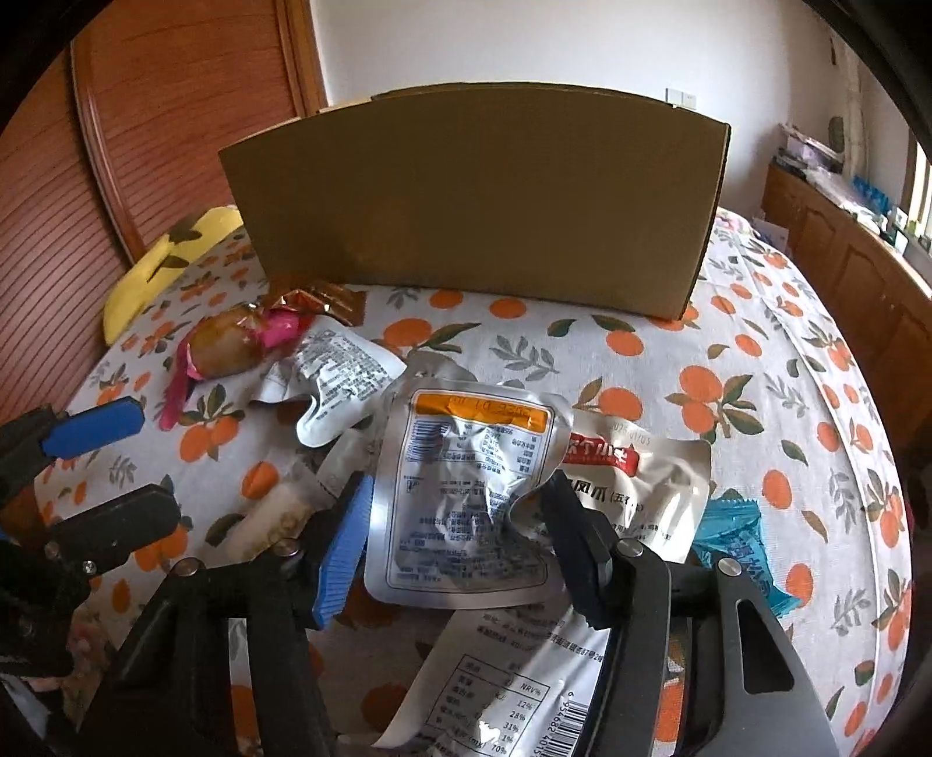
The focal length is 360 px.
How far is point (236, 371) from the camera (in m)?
0.18
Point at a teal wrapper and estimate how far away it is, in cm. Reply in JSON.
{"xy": [729, 527], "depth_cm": 10.0}
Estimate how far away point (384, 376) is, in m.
0.17
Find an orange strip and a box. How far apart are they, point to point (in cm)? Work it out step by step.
Orange strip: pixel (461, 406), depth ≈ 12.4 cm
Box: pixel (581, 195), depth ≈ 14.8 cm
Offset across the image ≈ 11.4 cm
Depth offset = 14.8 - 12.4 = 2.4 cm
Distance = √(offset across the image² + depth offset²) = √(11.4² + 2.4²) = 11.6 cm
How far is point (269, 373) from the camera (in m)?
0.17
